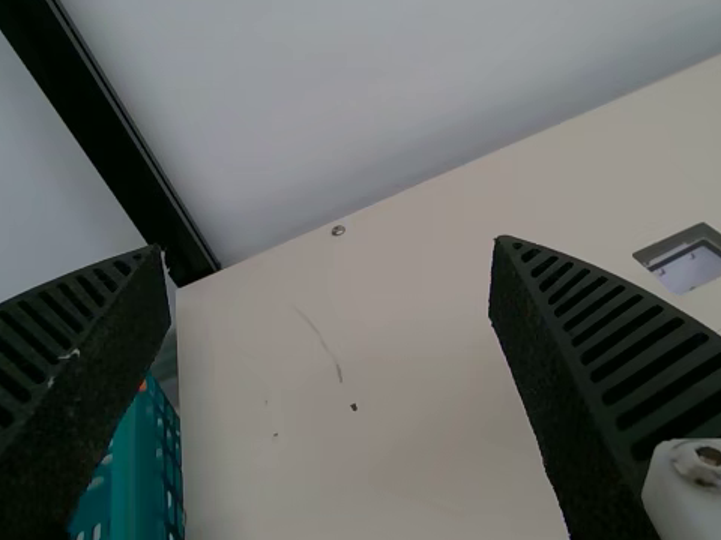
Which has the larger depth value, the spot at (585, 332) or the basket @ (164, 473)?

the basket @ (164, 473)

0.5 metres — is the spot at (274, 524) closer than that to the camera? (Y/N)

Y

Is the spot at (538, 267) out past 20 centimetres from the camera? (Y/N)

N

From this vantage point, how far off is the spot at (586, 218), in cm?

50.3 centimetres

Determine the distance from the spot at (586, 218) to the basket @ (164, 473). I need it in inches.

15.5 inches

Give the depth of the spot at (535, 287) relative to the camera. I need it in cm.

10.9 centimetres

